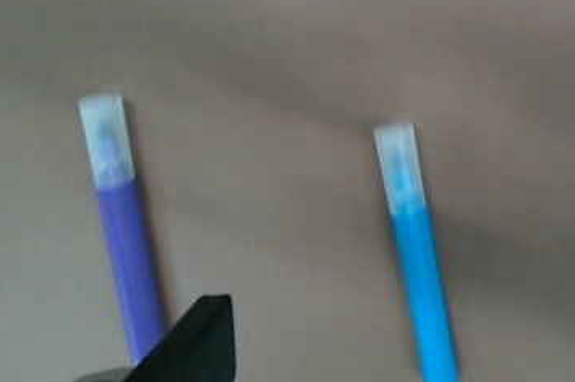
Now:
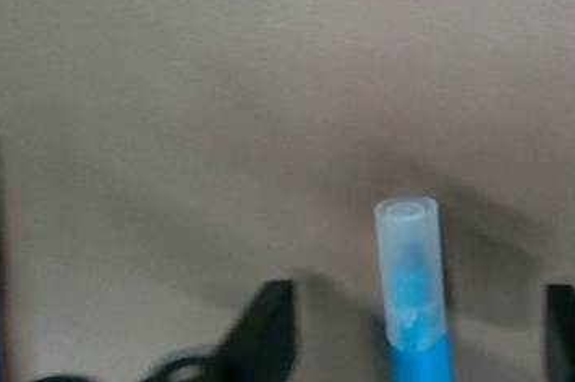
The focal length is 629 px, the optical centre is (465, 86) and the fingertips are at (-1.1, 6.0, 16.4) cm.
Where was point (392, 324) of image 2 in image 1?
[391, 201]
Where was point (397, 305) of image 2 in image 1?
[393, 188]
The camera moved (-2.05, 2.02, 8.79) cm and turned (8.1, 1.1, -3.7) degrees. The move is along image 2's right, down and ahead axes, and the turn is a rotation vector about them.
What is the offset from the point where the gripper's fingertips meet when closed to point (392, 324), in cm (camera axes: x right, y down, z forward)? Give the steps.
Match in image 1: (391, 201)
Lens distortion: small
Without the rotation = (391, 201) rotated by (-8.1, -1.1, 3.7) degrees = (365, 291)
Disparity in y = 291 − 324 = -33 px
Pixels from centre = 291 − 86 = 205 px
Depth = (focal length × move down − pixels from centre × move ahead) / disparity = (629 × 2.02 − 205 × 8.79) / (-33) = (1270.58 − 1801.95) / (-33) = -531.37 / (-33) = 16.1 cm
Right of the camera = (x − centre x) × depth / focal length = (392 − 465) × 16.1 / 629 = -1.9 cm
Down from the camera = (y − centre y) × depth / focal length = (324 − 86) × 16.1 / 629 = 6.1 cm
Offset = (right, down, depth) − fingertips = (-1.9, 6.1, 16.1) − (-1.1, 6.0, 16.4) = (-0.8, 0.1, -0.3) cm
Would closing now pinch that exact spot? yes
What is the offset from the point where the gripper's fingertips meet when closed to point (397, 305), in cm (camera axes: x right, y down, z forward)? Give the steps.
Match in image 1: (393, 188)
Lens distortion: small
Without the rotation = (393, 188) rotated by (-8.1, -1.1, 3.7) degrees = (368, 277)
Disparity in x = 368 − 397 = -29 px
Pixels from centre = 368 − 465 = -97 px
Depth = (focal length × move right − pixels from centre × move ahead) / disparity = (629 × (-2.05) − (-97) × 8.79) / (-29) = (-1289.45 − (-852.63)) / (-29) = -436.82 / (-29) = 15.1 cm
Right of the camera = (x − centre x) × depth / focal length = (397 − 465) × 15.1 / 629 = -1.6 cm
Down from the camera = (y − centre y) × depth / focal length = (305 − 86) × 15.1 / 629 = 5.3 cm
Offset = (right, down, depth) − fingertips = (-1.6, 5.3, 15.1) − (-1.1, 6.0, 16.4) = (-0.5, -0.7, -1.3) cm
Would closing now pinch that exact spot? yes
